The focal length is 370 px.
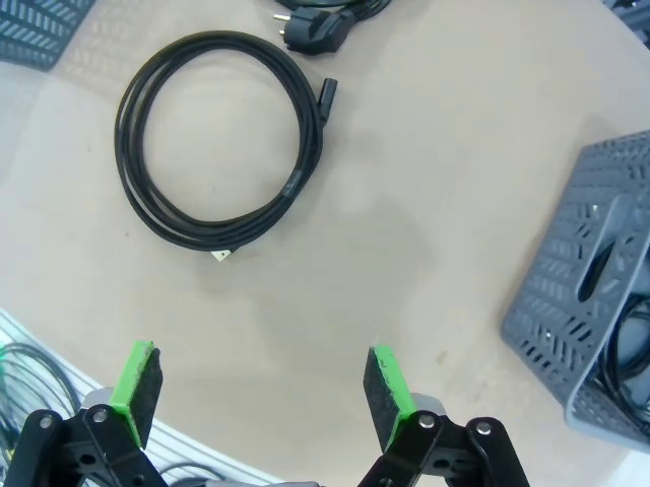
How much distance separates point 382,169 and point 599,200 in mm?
172

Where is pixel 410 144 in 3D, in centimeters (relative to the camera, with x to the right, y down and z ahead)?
(6.6, -8.4, 27.1)

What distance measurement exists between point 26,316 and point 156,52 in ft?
0.955

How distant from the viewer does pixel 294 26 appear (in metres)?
0.226

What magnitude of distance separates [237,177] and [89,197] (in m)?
0.138

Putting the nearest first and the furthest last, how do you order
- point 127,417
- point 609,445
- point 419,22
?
point 127,417
point 419,22
point 609,445

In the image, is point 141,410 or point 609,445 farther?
point 609,445

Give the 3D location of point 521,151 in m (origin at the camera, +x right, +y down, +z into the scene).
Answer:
(0.164, -0.085, 0.272)

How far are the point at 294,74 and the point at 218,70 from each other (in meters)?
0.064

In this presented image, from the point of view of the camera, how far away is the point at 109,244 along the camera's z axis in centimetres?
28.0

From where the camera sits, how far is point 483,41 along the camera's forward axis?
0.846 feet

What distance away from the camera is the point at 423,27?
257 mm

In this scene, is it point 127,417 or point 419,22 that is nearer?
point 127,417

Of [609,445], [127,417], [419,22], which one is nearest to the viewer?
[127,417]

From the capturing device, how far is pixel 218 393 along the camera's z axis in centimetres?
30.0

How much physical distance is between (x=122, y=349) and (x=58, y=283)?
90mm

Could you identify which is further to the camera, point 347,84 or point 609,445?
point 609,445

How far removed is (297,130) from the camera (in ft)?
0.885

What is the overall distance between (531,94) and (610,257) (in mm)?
160

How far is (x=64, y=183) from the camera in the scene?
27.2 centimetres

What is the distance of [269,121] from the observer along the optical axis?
268 mm

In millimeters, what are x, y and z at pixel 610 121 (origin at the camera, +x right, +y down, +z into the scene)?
(276, -128, 265)

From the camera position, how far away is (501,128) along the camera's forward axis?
0.269 m
